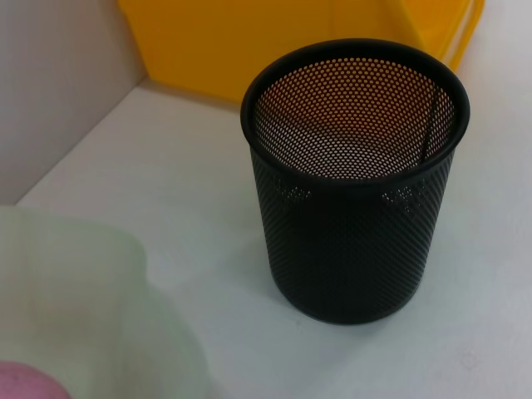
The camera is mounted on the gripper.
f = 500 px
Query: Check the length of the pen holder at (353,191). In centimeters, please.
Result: 12.7 cm
